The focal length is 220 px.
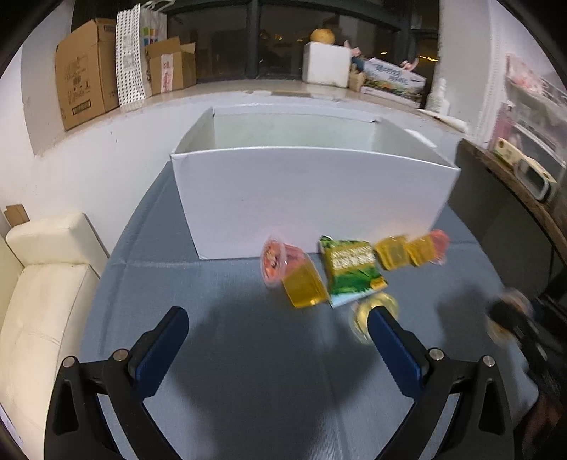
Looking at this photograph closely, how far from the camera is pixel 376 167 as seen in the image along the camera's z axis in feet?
0.53

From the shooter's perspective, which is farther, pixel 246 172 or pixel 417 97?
pixel 417 97

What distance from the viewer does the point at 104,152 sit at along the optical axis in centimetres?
38.7

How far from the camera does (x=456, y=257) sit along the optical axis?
0.24 m

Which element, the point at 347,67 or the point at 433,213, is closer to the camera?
the point at 433,213

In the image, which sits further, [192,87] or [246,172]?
[192,87]

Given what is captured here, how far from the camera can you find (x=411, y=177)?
17.1cm

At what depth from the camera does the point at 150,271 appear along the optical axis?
0.21 meters

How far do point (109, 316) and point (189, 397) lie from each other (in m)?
0.12

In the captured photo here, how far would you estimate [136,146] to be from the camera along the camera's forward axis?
0.40 metres

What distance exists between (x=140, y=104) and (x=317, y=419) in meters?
0.70

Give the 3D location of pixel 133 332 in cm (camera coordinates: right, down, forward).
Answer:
(-13.6, 8.2, 15.7)

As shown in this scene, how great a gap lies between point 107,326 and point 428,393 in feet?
0.81

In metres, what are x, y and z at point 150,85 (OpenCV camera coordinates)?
(-0.457, -0.566, 0.514)

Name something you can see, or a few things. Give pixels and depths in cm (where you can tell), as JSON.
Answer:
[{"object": "packet", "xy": [351, 271], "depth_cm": 19.9}, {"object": "cream sofa", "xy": [43, 283]}, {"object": "white box", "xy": [308, 198], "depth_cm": 18.0}]

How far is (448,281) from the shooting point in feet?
0.70

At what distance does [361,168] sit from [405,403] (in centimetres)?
20.4

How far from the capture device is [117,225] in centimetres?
56.1
